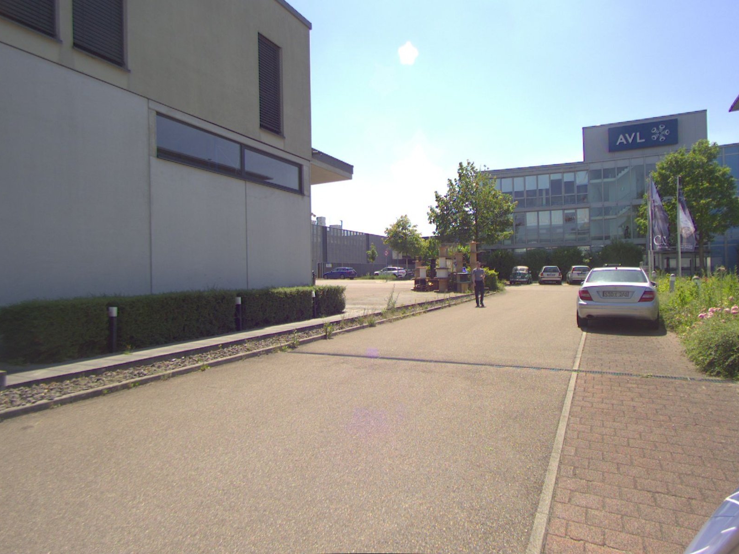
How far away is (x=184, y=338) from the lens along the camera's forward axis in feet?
29.1

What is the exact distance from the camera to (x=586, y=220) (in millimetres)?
44865

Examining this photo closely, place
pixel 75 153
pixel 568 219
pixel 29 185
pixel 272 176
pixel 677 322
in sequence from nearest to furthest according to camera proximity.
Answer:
pixel 29 185
pixel 75 153
pixel 677 322
pixel 272 176
pixel 568 219

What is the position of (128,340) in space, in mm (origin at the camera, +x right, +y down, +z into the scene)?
(-4164, 1065, 7969)

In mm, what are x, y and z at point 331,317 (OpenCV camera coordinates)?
(-1021, 1058, 12451)

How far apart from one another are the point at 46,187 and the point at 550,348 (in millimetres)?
9087

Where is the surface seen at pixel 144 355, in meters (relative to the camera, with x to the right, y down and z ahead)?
(-3.44, 1.16, 7.06)

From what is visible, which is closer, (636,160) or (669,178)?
(669,178)

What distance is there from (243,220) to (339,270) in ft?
142

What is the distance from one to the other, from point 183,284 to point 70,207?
279 cm

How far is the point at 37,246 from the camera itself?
25.3ft

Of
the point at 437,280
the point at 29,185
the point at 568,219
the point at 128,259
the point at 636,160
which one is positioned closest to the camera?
the point at 29,185

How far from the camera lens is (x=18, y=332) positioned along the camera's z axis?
22.1 ft

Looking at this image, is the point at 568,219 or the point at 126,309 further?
the point at 568,219

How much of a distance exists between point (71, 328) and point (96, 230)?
92.5 inches

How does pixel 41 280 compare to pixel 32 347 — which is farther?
pixel 41 280

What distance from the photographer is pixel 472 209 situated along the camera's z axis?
3939 centimetres

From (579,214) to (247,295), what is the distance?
42271 mm

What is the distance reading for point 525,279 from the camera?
122 feet

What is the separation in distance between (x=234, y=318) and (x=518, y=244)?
134ft

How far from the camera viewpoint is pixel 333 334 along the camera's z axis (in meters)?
10.7

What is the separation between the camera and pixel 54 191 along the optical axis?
7.96 m

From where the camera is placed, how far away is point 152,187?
967cm
